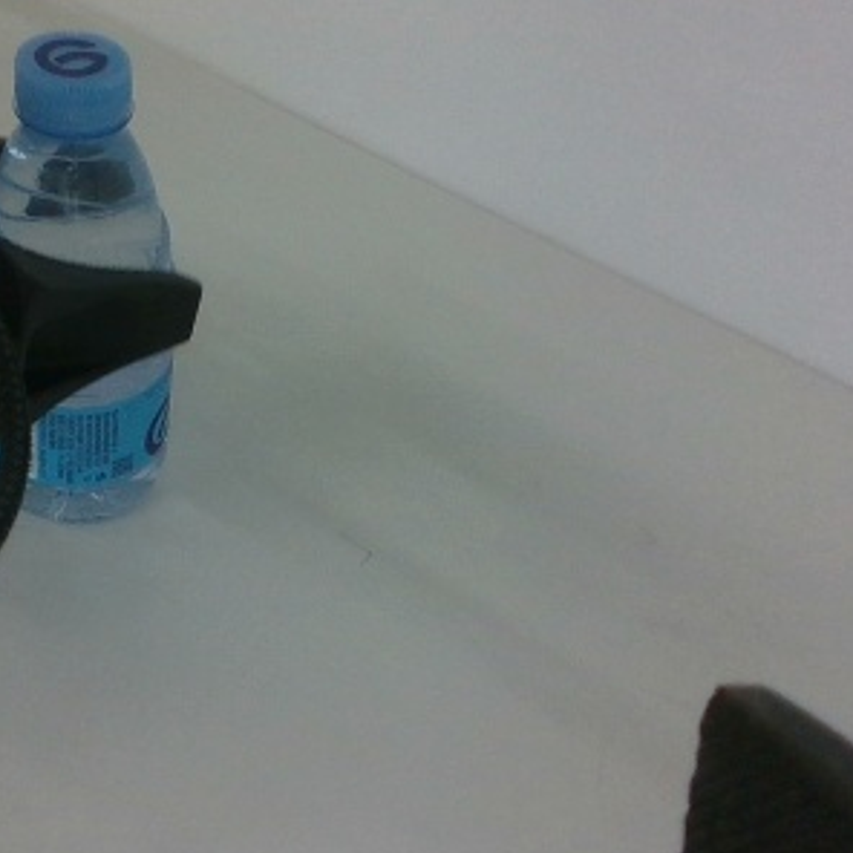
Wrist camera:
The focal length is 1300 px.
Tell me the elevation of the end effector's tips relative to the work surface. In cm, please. 25
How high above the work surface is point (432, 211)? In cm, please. 0
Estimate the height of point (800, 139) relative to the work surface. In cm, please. 9
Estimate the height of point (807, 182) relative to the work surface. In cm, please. 8
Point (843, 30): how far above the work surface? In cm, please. 14
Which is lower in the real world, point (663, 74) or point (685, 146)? point (685, 146)
